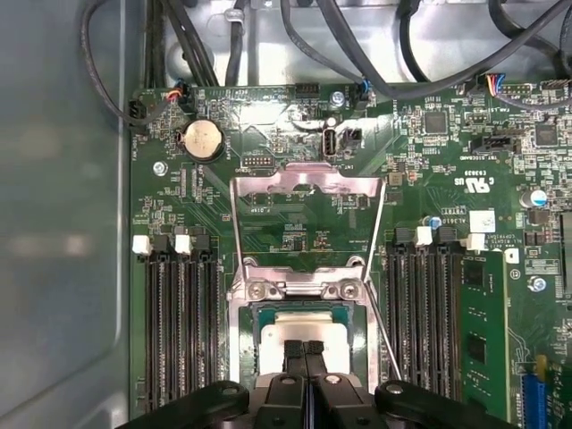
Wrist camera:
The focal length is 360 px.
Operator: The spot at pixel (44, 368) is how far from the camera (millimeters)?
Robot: 124
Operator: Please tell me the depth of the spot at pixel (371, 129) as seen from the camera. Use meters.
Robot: 0.187
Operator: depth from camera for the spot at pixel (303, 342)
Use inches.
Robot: 6.4
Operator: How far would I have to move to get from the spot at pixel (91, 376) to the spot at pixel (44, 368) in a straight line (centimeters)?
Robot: 3.3
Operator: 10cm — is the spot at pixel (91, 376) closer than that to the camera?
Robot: no
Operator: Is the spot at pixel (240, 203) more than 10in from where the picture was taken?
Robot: no
